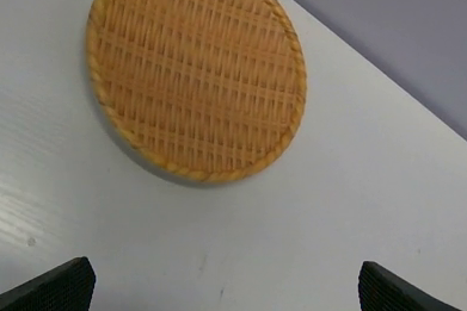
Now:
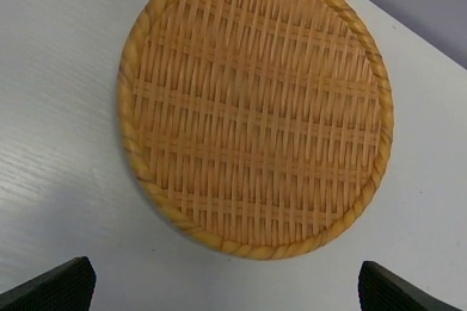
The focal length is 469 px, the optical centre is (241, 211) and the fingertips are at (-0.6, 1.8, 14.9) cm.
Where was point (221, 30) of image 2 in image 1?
[170, 1]
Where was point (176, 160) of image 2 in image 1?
[131, 95]
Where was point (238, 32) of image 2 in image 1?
[184, 5]
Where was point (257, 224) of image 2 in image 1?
[195, 154]
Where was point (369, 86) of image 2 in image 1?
[287, 57]
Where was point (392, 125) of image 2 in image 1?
[305, 89]
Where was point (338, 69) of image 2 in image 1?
[263, 42]
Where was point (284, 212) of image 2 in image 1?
[218, 148]
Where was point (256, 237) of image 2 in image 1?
[194, 163]
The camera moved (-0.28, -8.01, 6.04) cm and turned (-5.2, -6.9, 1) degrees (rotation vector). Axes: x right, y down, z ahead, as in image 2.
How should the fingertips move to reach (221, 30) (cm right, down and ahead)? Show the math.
In image 1: (170, 1)
Lens distortion: small
With the camera's turn undone = (170, 1) rotated by (5.2, 6.9, -1) degrees = (221, -49)
Parallax in y = -49 - 30 = -79 px
Pixels from centre = -49 - 211 = -260 px
Depth = (focal length * move down - pixels from centre * move ahead) / parallax = (469 * (-8.01) - (-260) * 6.04) / (-79) = (-3756.69 - (-1570.4)) / (-79) = -2186.29 / (-79) = 27.7 cm
Right of the camera = (x - centre x) * depth / focal length = (221 - 241) * 27.7 / 469 = -1.2 cm
Down from the camera = (y - centre y) * depth / focal length = (30 - 211) * 27.7 / 469 = -10.7 cm
Offset = (right, down, depth) - fingertips = (-1.2, -10.7, 27.7) - (-0.6, 1.8, 14.9) = (-0.6, -12.5, 12.8) cm
Between the fingers? no
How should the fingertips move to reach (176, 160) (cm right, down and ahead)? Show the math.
In image 1: (131, 95)
Lens distortion: small
With the camera's turn undone = (131, 95) rotated by (5.2, 6.9, -1) degrees = (185, 53)
Parallax in y = 53 - 160 = -107 px
Pixels from centre = 53 - 211 = -158 px
Depth = (focal length * move down - pixels from centre * move ahead) / parallax = (469 * (-8.01) - (-158) * 6.04) / (-107) = (-3756.69 - (-954.32)) / (-107) = -2802.37 / (-107) = 26.2 cm
Right of the camera = (x - centre x) * depth / focal length = (176 - 241) * 26.2 / 469 = -3.6 cm
Down from the camera = (y - centre y) * depth / focal length = (160 - 211) * 26.2 / 469 = -2.8 cm
Offset = (right, down, depth) - fingertips = (-3.6, -2.8, 26.2) - (-0.6, 1.8, 14.9) = (-3.0, -4.6, 11.3) cm
Between the fingers? no
